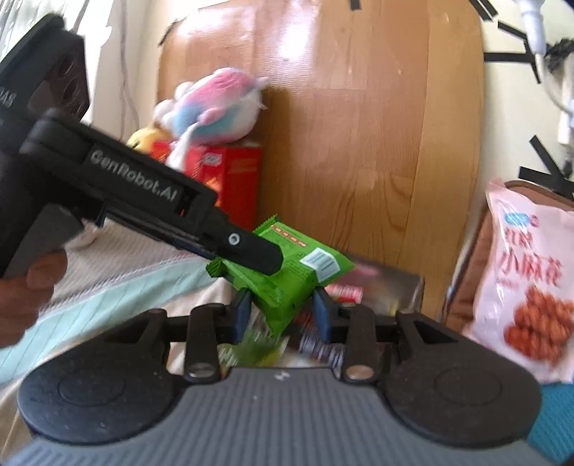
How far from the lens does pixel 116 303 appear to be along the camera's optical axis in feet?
0.91

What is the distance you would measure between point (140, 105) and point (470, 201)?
33.19 inches

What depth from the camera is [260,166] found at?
47.0cm

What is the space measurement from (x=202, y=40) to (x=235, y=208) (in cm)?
41.6

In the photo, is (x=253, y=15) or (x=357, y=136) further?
(x=253, y=15)

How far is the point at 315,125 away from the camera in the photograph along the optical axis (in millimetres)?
403

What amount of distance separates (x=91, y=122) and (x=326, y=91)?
2.210 ft

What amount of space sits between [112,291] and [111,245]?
162mm

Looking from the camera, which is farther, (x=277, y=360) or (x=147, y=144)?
(x=147, y=144)

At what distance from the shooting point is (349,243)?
1.417ft

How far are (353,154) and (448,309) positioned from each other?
0.930ft

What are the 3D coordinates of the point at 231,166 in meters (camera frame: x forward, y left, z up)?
(0.405, 0.075, 0.100)

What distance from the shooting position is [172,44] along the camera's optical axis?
54.2 centimetres

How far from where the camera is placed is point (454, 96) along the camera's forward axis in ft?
0.89

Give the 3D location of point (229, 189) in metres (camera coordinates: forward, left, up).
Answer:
(0.416, 0.080, 0.064)

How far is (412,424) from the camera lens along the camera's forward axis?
3.7 cm

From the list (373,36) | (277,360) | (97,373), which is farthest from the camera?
(373,36)

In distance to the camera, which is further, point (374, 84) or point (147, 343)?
point (374, 84)

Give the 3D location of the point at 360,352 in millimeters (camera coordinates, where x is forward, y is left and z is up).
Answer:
(63, -21, -32)

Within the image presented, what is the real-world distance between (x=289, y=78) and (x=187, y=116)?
0.18 meters

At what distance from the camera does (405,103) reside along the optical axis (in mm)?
314

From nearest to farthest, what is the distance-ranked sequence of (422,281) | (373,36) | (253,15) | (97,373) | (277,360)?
(97,373) < (277,360) < (422,281) < (373,36) < (253,15)

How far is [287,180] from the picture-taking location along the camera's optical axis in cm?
45.6
